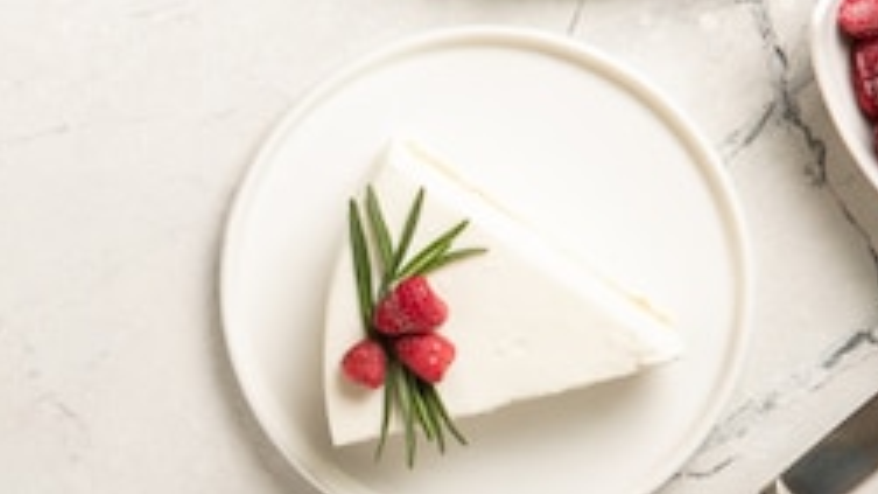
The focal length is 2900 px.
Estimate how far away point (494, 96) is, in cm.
87.8
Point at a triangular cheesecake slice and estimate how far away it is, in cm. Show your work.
Position in the image: (494, 306)
Edge pixels: (334, 278), (680, 341)
Size in the image = √((680 − 334)² + (341 − 278)²) = 352 px
Real size ≈ 10.3 cm
Depth = focal length × real size ÷ size in the image = 2900 × 10.3 ÷ 352 = 84.9 cm
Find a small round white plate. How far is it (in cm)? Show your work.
Position in the image: (536, 166)
Edge pixels: (320, 89), (676, 467)
Size in the image = √((676 − 320)² + (467 − 89)²) = 519 px
Real size ≈ 15.8 cm
Depth = focal length × real size ÷ size in the image = 2900 × 15.8 ÷ 519 = 88.3 cm
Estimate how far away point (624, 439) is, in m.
0.881
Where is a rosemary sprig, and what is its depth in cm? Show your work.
Position in the image: (376, 285)
Edge pixels: (372, 187), (411, 464)
Size in the image = √((411 − 372)² + (464 − 187)²) = 280 px
Real size ≈ 8.2 cm
Depth = focal length × real size ÷ size in the image = 2900 × 8.2 ÷ 280 = 84.9 cm
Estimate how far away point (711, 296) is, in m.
0.879
